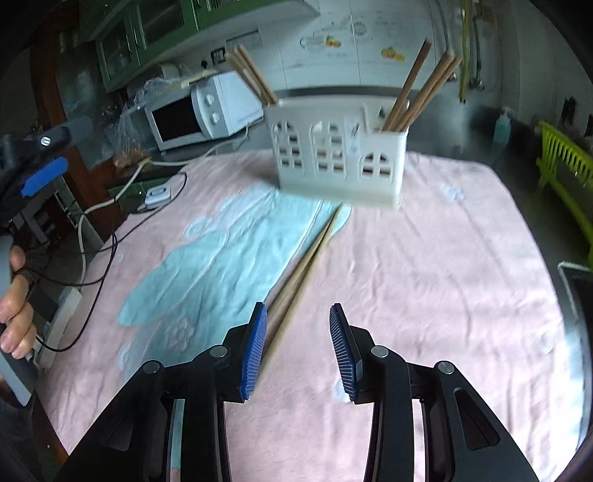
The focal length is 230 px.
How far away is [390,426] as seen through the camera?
1.70 inches

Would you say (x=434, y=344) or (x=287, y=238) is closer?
(x=434, y=344)

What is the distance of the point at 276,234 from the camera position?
11.43 inches

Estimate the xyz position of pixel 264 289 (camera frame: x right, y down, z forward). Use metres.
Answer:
(-0.033, 0.038, 0.234)

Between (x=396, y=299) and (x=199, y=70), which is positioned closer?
(x=396, y=299)

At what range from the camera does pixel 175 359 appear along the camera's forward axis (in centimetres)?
18.8

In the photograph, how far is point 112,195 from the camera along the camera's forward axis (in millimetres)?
918

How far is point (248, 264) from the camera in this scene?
0.261m

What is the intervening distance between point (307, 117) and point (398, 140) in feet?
0.372

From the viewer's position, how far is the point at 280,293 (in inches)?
8.95

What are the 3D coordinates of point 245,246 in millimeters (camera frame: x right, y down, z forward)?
(-63, -7, 282)

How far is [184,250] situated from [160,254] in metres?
0.047

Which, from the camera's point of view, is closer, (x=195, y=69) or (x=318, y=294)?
(x=318, y=294)

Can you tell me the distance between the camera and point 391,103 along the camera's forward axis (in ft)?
0.775

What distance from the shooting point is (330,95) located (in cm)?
80.7

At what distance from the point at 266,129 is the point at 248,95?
21.0 cm

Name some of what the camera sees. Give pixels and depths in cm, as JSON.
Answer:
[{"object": "holder", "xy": [341, 155], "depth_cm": 27.0}]

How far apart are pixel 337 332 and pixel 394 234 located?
19.5 centimetres
